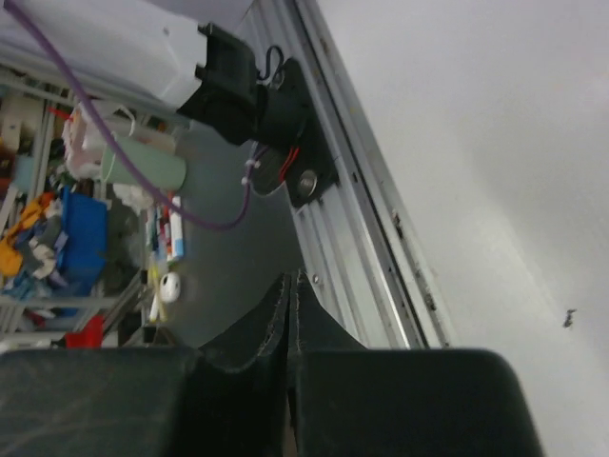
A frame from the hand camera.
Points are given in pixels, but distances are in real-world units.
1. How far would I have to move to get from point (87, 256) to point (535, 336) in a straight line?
Approximately 1503 millimeters
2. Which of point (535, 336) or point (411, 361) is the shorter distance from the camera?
Point (411, 361)
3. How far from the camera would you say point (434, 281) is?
Approximately 286 millimeters
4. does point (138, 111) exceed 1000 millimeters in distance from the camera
No
